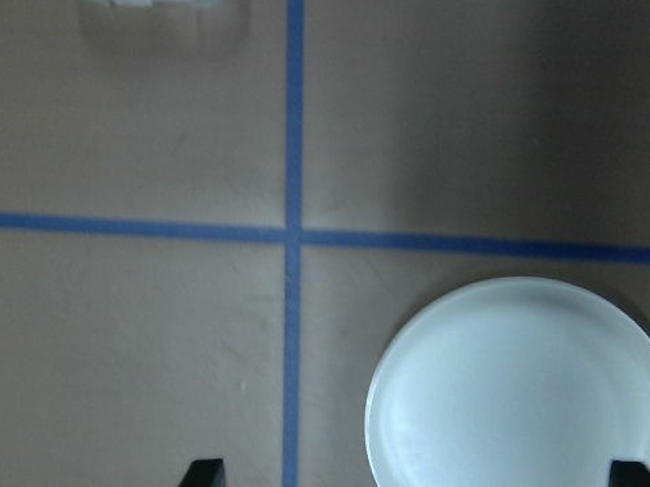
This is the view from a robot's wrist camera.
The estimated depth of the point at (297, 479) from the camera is 41 cm.
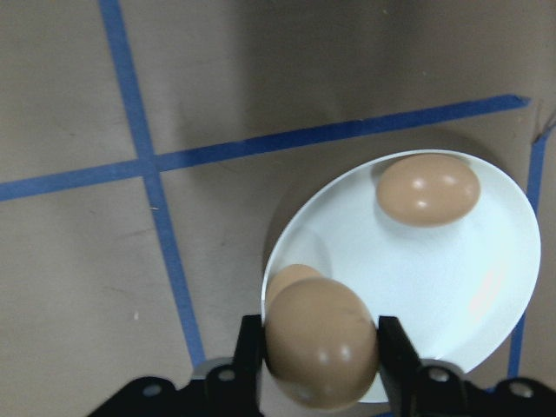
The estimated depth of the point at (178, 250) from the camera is 25 cm.
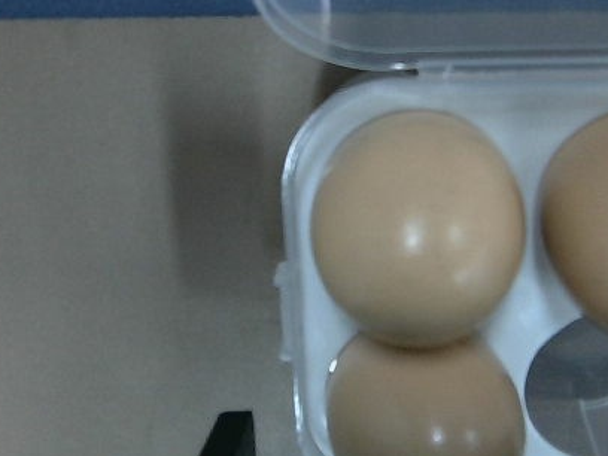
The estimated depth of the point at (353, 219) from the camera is 12 cm.
